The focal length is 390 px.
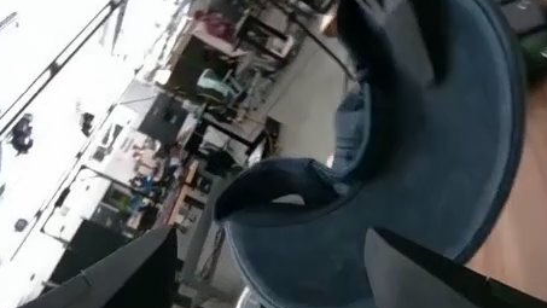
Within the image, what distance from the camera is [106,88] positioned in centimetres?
439.7

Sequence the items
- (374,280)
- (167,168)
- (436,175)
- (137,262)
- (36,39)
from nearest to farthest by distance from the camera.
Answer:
(137,262)
(374,280)
(436,175)
(36,39)
(167,168)

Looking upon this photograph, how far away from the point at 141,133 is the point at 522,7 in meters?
4.30

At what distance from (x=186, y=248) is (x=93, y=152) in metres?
1.58

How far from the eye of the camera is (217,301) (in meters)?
3.71

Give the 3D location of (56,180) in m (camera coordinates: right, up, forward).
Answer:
(-2.348, -0.284, 4.029)

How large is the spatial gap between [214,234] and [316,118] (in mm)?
1526

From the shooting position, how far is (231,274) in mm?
3623

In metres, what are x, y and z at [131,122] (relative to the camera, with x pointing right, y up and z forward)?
(-1.636, 0.358, 4.396)

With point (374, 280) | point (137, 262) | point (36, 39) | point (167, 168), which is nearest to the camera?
point (137, 262)

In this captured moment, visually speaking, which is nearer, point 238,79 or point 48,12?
point 48,12

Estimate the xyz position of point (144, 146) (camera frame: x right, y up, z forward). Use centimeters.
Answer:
(-147.3, 8.1, 436.4)

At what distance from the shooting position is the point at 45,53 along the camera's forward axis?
3.57 m

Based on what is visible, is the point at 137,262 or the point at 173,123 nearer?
the point at 137,262

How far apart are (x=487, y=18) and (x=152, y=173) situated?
14.427 feet

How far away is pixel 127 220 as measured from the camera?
4.03 m

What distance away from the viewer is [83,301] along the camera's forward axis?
6.0 centimetres

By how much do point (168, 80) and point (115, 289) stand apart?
189.46 inches

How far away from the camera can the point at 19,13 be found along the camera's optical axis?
3146 mm

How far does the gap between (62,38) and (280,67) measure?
252.6cm

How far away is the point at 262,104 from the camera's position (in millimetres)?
5141

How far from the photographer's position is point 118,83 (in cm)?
445.7

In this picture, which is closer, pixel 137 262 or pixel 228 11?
pixel 137 262
